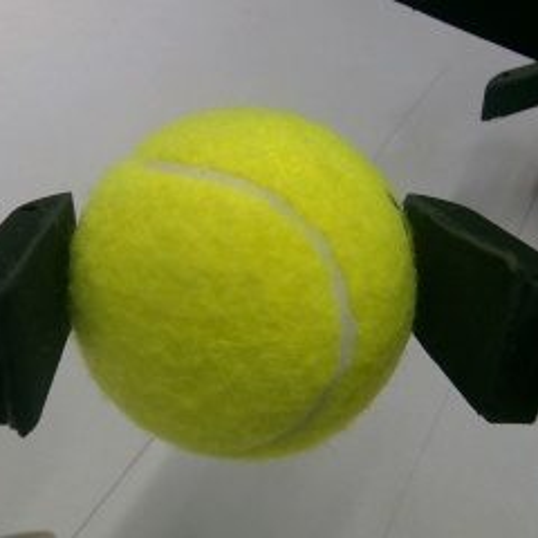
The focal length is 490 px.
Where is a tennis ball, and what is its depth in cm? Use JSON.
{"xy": [243, 263], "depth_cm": 7.9}
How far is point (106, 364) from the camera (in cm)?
9.3
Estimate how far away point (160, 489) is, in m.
0.179
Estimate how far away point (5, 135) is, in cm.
26.9
